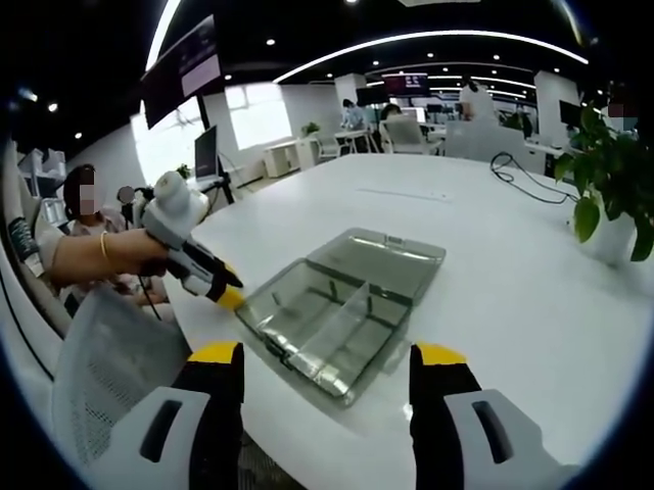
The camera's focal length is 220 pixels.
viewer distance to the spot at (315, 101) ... 499.6 centimetres
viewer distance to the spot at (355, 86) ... 429.2 centimetres
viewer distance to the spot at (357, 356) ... 19.9 centimetres
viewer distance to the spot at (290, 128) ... 484.6 centimetres
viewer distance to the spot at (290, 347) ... 22.2 centimetres
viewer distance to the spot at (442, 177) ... 62.2 centimetres
